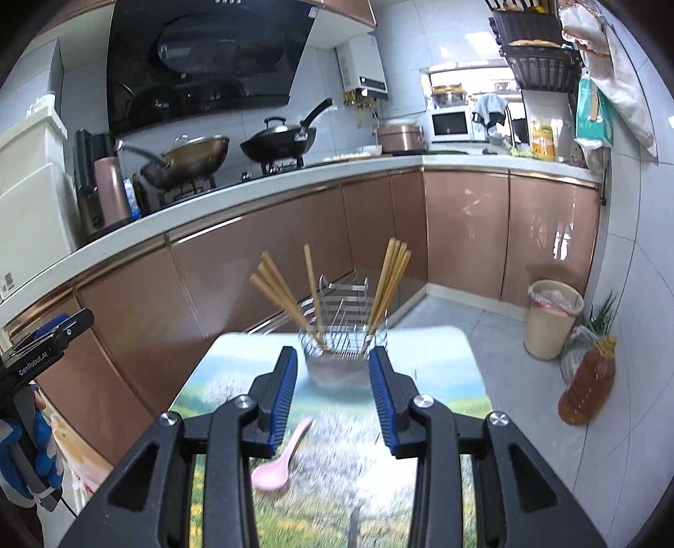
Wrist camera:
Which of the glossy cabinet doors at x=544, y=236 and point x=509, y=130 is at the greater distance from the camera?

point x=509, y=130

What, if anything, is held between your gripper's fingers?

The gripper isn't holding anything.

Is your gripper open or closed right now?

The gripper is open, with a wide gap between its two fingers.

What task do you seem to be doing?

Tidying utensils on a kitchen table

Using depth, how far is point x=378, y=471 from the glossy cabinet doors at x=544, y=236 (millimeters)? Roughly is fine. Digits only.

1137

